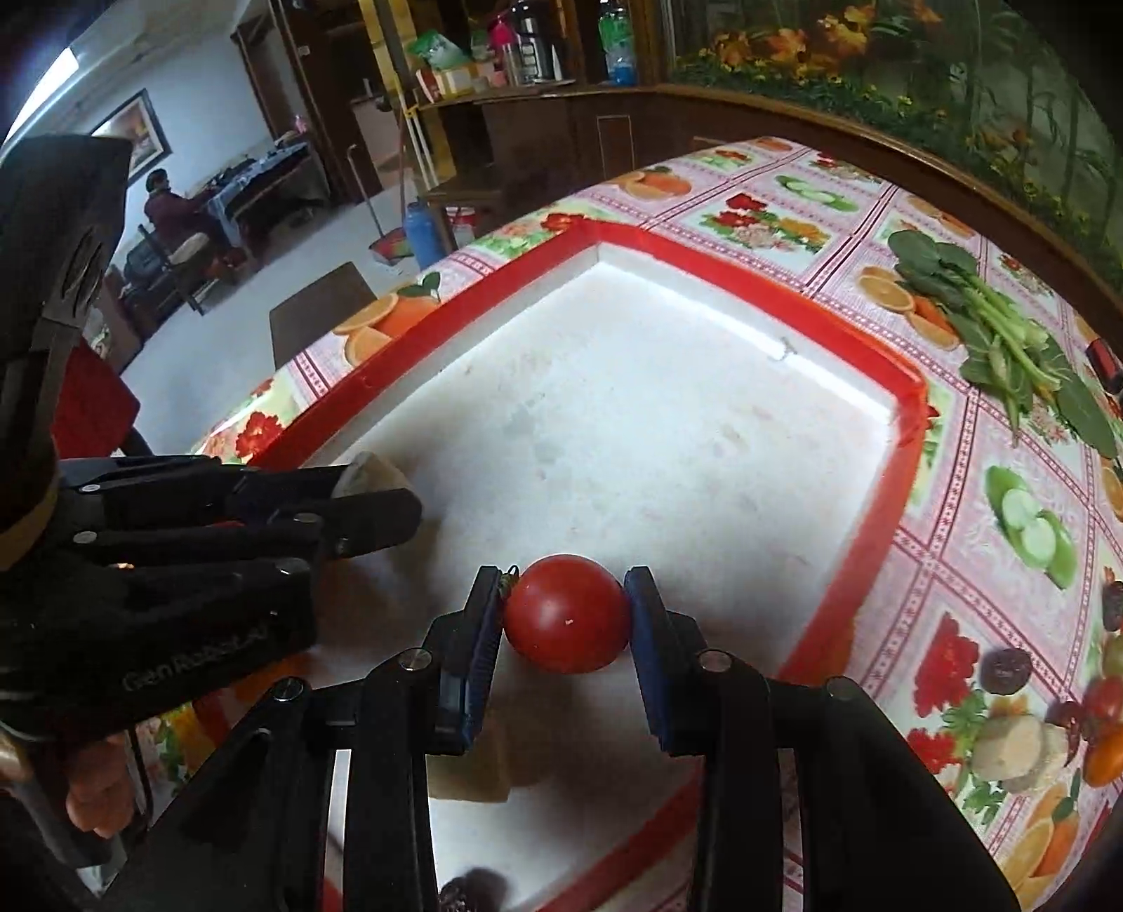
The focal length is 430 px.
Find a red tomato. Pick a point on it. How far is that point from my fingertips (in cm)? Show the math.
Where the fingertips would meet: pixel (561, 586), depth ≈ 12.9 cm
Red tomato: pixel (567, 615), depth ≈ 9.7 cm
Forward = object depth - fingertip depth = 9.7 - 12.9 = -3.2 cm
Right of the fingertips ≈ 0.1 cm
Down from the fingertips ≈ -0.2 cm
Distance = √(forward² + right² + down²) = √((-3.2)² + 0.1² + (-0.2)²) = 3.2 cm
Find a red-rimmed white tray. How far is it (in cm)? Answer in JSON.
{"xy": [625, 397], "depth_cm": 18.1}
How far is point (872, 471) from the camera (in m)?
0.144
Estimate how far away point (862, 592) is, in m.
0.096
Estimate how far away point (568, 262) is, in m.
0.226
